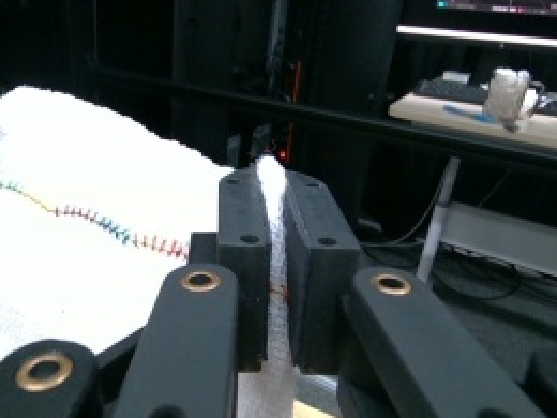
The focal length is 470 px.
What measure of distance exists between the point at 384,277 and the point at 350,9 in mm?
1674

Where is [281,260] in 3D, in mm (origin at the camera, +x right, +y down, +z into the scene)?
(0, 10, 94)

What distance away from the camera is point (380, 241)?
6.576ft

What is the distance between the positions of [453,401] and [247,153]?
183.3 cm

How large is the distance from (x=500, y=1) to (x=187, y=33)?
0.84 metres

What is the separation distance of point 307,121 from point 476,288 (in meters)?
1.13

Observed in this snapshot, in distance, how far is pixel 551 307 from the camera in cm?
173.7

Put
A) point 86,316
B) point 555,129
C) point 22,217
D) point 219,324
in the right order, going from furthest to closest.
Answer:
point 555,129 > point 22,217 > point 86,316 > point 219,324

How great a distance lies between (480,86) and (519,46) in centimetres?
13.5

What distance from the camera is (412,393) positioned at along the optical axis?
0.06 meters

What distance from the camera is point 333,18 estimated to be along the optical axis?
1725mm

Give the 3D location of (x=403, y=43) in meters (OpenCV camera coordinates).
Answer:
(0.360, -0.481, 1.379)

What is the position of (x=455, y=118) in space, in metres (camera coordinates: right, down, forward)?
(0.376, -0.195, 1.038)

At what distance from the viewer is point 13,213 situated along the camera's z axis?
0.13 meters

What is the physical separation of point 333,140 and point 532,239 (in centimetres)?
70.3

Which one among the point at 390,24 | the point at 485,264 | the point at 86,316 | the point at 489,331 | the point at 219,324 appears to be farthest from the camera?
the point at 485,264

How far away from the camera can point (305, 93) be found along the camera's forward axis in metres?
1.96

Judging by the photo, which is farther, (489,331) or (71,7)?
(489,331)

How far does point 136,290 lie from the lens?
0.333 feet

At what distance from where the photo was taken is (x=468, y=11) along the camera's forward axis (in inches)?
51.20

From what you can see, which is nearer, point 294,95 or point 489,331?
point 489,331

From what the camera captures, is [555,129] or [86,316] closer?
[86,316]

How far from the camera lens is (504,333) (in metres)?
1.58
